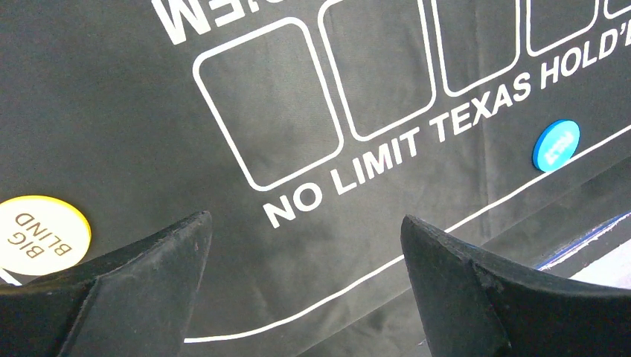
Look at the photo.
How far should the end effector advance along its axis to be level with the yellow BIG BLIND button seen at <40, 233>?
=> 10mm
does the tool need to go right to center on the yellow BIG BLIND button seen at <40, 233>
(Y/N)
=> N
